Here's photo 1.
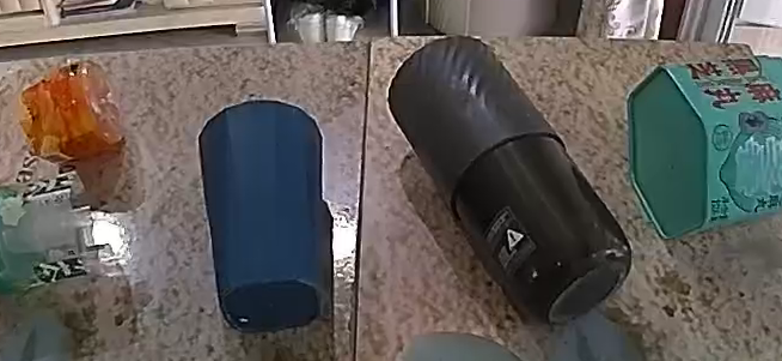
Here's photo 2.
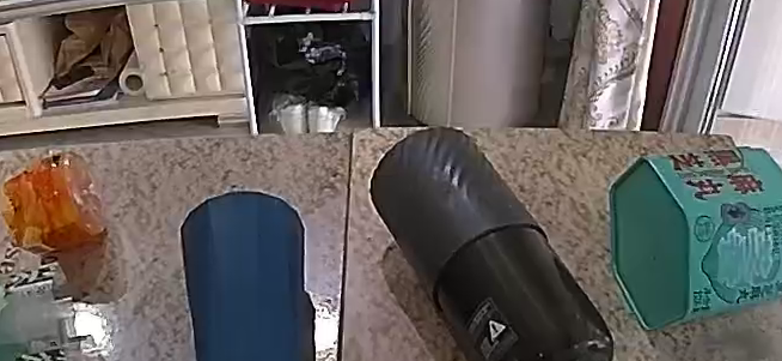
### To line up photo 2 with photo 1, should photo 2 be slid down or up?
up

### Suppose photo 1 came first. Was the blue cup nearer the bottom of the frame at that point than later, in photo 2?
no

